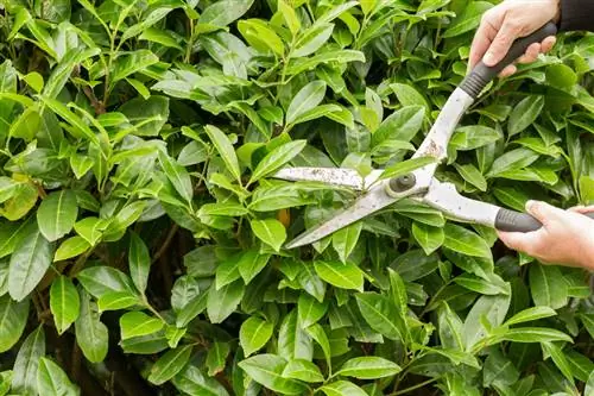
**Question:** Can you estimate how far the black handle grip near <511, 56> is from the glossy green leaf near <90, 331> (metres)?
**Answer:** 0.71 metres.

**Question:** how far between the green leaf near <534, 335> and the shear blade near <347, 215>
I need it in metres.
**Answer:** 0.29 metres.

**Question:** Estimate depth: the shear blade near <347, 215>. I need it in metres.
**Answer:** 1.64 metres.

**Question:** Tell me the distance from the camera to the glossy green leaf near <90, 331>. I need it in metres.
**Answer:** 1.66 metres.

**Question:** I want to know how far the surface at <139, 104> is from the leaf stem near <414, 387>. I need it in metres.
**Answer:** 0.55 metres.

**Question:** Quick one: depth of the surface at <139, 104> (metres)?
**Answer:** 1.75 metres.

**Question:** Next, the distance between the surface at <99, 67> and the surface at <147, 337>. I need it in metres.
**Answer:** 0.38 metres.

